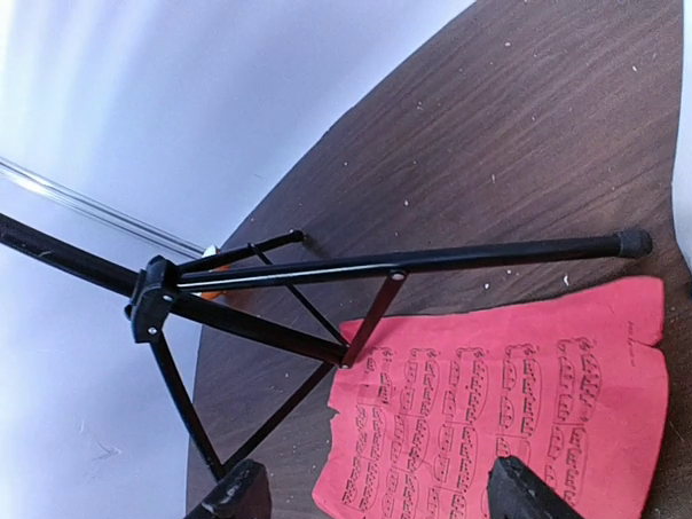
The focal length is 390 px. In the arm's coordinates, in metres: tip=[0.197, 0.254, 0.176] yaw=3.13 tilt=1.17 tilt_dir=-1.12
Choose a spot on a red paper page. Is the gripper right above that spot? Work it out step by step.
Red paper page: at (556, 383)
Where the gripper would land: (581, 463)
Offset right in the image ≈ -0.009 m
Offset up in the image ≈ 0.055 m
Image right, in the arm's axes = (cos(yaw), sin(yaw)) = (cos(3.13), sin(3.13)) = (-1.000, 0.012)
Image up, in the arm's axes = (-sin(yaw), cos(yaw)) = (-0.012, -1.000)
Move = offset right × image right + offset up × image up = -0.009 × (-1.000, 0.012) + 0.055 × (-0.012, -1.000) = (0.008, -0.055) m
Target = tip + move = (0.197, 0.254) + (0.008, -0.055) = (0.205, 0.199) m
Length of the move = √(0.008² + (-0.055)²) = 0.056 m
Lined up (within 0.02 m)? 0.056 ≥ 0.02, so no
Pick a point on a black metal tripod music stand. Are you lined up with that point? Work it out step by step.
Black metal tripod music stand: at (158, 291)
Where the gripper would land: (581, 463)
Offset right in the image ≈ -0.159 m
Offset up in the image ≈ 0.109 m
Image right, in the arm's axes = (cos(yaw), sin(yaw)) = (cos(3.13), sin(3.13)) = (-1.000, 0.012)
Image up, in the arm's axes = (-sin(yaw), cos(yaw)) = (-0.012, -1.000)
Move = offset right × image right + offset up × image up = -0.159 × (-1.000, 0.012) + 0.109 × (-0.012, -1.000) = (0.158, -0.111) m
Target = tip + move = (0.197, 0.254) + (0.158, -0.111) = (0.355, 0.143) m
Length of the move = √(0.158² + (-0.111)²) = 0.193 m
Lined up (within 0.02 m)? 0.193 ≥ 0.02, so no
